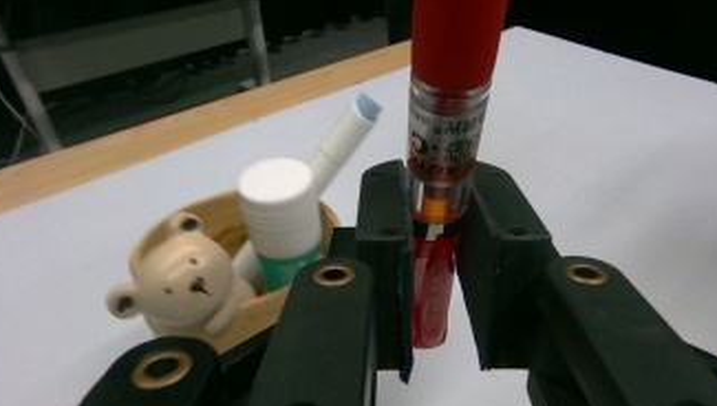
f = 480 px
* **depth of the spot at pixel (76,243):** 30.6 centimeters
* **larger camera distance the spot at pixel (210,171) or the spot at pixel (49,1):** the spot at pixel (49,1)
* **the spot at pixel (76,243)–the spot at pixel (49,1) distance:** 173.4 centimeters
